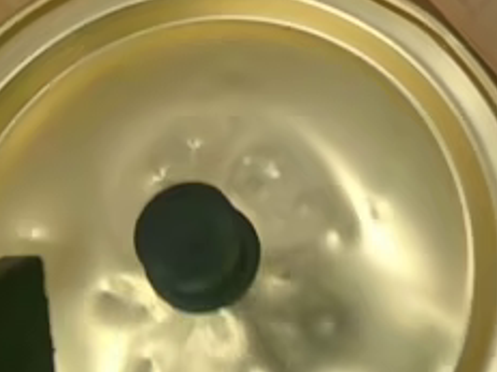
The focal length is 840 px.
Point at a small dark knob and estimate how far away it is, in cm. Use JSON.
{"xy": [194, 244], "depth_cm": 18.0}
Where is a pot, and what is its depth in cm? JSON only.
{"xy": [270, 188], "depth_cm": 21.2}
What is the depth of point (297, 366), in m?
0.20
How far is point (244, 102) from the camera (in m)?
0.22
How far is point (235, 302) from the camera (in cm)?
19.5
